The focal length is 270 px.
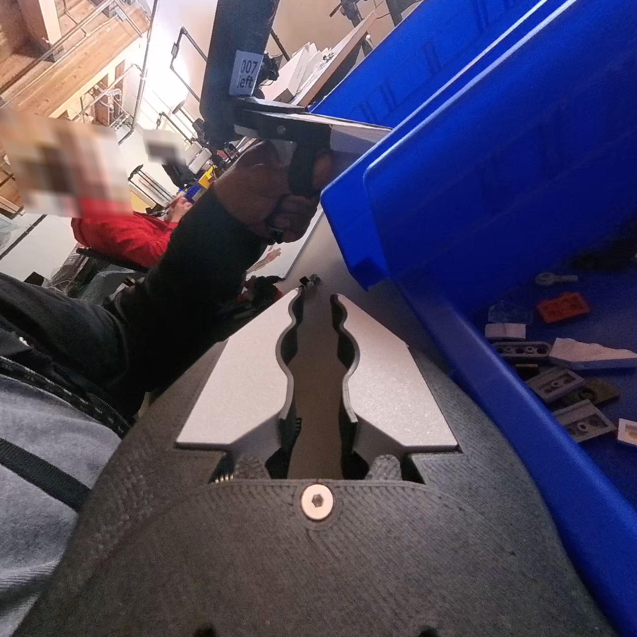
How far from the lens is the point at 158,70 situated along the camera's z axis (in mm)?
4695

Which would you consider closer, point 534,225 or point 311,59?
point 534,225

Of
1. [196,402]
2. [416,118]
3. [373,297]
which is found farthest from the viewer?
[373,297]

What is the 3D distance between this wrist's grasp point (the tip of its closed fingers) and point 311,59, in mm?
1864

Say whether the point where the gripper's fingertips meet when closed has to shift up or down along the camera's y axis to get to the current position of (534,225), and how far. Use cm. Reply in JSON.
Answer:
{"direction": "up", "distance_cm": 3.0}

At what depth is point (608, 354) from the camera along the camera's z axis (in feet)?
0.342

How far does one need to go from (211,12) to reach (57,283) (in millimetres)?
4342

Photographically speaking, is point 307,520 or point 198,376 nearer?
point 307,520

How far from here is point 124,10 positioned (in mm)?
4441

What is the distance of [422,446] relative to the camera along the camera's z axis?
0.212 feet

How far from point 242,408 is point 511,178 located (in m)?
0.138

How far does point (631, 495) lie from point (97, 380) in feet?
1.329

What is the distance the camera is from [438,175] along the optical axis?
4.35 inches

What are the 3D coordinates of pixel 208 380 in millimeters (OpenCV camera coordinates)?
(-33, 18, 80)

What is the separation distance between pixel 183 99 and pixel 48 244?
342.1 centimetres

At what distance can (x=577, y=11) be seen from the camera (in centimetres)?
8.4

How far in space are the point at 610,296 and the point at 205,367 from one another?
17.3 cm

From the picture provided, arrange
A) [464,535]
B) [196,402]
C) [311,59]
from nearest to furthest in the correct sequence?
[464,535] → [196,402] → [311,59]

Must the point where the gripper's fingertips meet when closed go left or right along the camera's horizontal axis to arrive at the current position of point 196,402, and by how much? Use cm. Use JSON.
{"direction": "left", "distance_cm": 3.2}

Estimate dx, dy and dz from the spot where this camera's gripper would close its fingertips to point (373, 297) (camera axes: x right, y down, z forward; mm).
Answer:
(47, -3, 67)

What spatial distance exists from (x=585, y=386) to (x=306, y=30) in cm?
497.0

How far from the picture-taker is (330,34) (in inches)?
130.55

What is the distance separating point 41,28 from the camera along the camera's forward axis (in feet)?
11.833

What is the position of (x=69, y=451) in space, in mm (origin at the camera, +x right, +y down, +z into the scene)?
(-179, 95, 192)

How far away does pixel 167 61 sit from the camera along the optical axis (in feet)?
14.867

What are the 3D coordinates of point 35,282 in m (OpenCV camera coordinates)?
(-3.346, -0.425, 3.158)

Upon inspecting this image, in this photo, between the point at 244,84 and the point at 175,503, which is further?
the point at 244,84
